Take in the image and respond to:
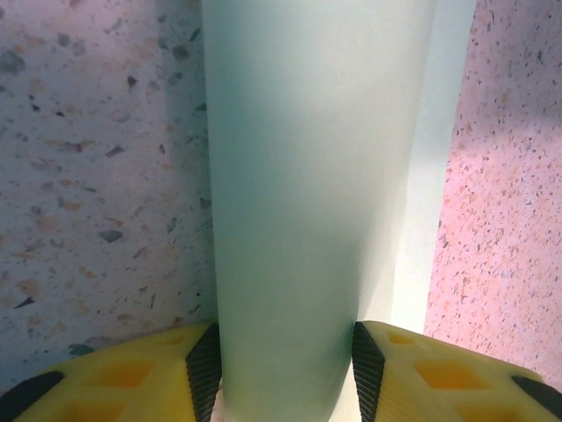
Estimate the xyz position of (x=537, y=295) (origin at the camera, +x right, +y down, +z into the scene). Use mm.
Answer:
(154, 51, 206)

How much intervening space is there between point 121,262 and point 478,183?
0.136 meters

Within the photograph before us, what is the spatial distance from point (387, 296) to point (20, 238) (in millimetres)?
112

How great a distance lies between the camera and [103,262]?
0.073 m

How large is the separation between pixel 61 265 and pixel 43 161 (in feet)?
0.069

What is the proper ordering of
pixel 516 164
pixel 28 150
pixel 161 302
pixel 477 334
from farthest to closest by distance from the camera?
1. pixel 477 334
2. pixel 516 164
3. pixel 161 302
4. pixel 28 150

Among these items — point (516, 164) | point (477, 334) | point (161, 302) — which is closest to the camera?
point (161, 302)

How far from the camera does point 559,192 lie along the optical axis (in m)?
0.186

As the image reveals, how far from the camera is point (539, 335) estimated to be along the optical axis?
225 millimetres

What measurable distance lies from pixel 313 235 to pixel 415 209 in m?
0.061

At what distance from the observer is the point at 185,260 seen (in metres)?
0.083

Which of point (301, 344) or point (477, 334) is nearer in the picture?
point (301, 344)

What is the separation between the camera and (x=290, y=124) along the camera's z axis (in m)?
0.068

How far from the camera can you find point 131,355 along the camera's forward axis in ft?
0.226

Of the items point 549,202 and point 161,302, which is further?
point 549,202

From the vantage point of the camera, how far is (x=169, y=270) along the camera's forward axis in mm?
82

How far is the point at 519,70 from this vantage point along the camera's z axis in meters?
0.138

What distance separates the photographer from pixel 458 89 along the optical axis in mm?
120

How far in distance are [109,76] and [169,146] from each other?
0.68 inches

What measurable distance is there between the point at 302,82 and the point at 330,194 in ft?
0.083

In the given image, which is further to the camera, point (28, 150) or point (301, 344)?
point (301, 344)

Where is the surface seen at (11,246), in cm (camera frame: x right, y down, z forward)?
(-5.0, 0.7, 6.4)

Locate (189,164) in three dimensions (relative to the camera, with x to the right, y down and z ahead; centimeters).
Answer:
(-2.1, -1.0, 7.8)
